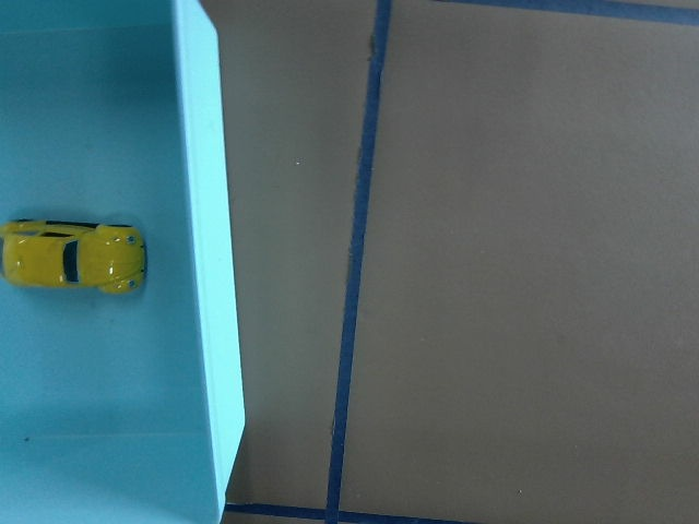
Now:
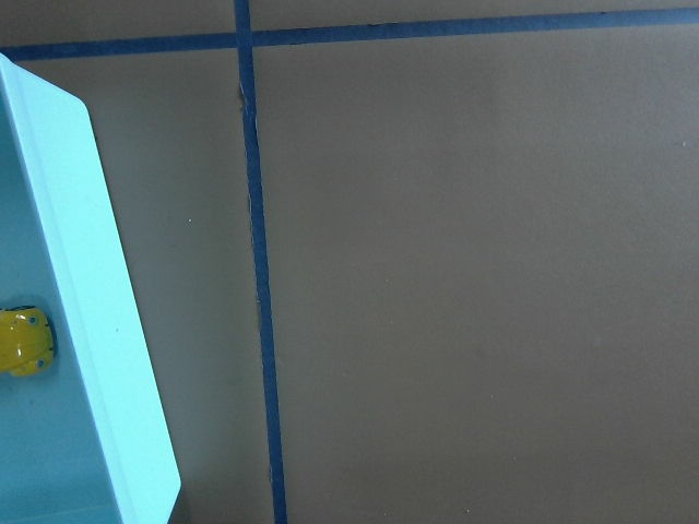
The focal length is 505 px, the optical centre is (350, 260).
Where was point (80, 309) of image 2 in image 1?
[201, 231]
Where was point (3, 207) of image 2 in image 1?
[115, 123]
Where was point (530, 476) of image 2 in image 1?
[587, 468]
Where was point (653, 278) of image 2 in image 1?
out of view
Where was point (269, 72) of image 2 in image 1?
[403, 25]
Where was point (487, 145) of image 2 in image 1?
[609, 132]
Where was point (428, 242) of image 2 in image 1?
[531, 222]
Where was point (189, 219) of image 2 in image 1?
[297, 163]
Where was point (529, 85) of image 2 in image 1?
[662, 78]
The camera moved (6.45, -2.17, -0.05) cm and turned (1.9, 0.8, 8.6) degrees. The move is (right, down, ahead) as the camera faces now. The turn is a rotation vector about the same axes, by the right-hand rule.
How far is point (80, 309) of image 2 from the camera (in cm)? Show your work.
Match in image 1: (201, 231)
Lens distortion: small
With the camera's turn undone = (201, 231) rotated by (-1.9, -0.8, -8.6) degrees = (192, 271)
Disparity in x = 192 - 80 = 112 px
Pixels from centre = 192 - 350 = -158 px
Depth = (focal length * move right - pixels from centre * move ahead) / disparity = (505 * 6.45 - (-158) * (-0.05)) / 112 = (3257.25 - 7.9) / 112 = 3249.35 / 112 = 29.0 cm
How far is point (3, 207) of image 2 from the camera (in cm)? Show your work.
Match in image 1: (115, 123)
Lens distortion: small
With the camera's turn undone = (115, 123) rotated by (-1.9, -0.8, -8.6) degrees = (91, 177)
Disparity in x = 91 - 3 = 88 px
Pixels from centre = 91 - 350 = -259 px
Depth = (focal length * move right - pixels from centre * move ahead) / disparity = (505 * 6.45 - (-259) * (-0.05)) / 88 = (3257.25 - 12.95) / 88 = 3244.3 / 88 = 36.9 cm
